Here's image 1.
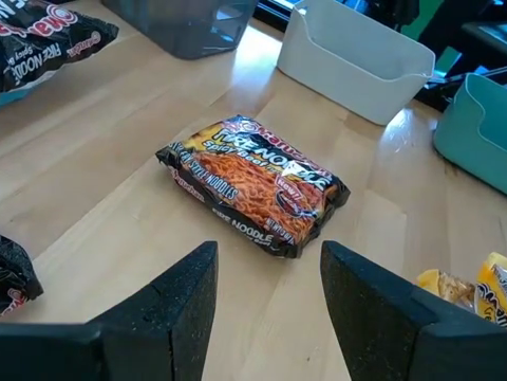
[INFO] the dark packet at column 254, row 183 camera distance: 264 millimetres
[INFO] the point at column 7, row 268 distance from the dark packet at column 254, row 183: 166 millimetres
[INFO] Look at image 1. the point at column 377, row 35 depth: 529 millimetres
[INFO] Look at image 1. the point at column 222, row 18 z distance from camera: 433 millimetres
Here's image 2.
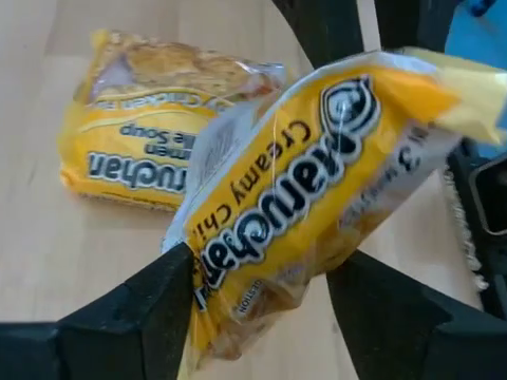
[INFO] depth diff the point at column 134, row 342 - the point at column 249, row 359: -127 millimetres
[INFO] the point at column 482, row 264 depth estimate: 227 millimetres
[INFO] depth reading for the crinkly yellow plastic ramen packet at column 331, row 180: 72 millimetres
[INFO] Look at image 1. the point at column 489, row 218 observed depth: 409 millimetres
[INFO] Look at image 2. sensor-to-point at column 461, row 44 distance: 1611 millimetres
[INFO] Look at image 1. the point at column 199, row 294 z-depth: 76 millimetres
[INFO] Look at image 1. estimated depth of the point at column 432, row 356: 55 millimetres
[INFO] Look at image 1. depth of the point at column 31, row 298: 176 millimetres
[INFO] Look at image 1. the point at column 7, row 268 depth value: 172 millimetres
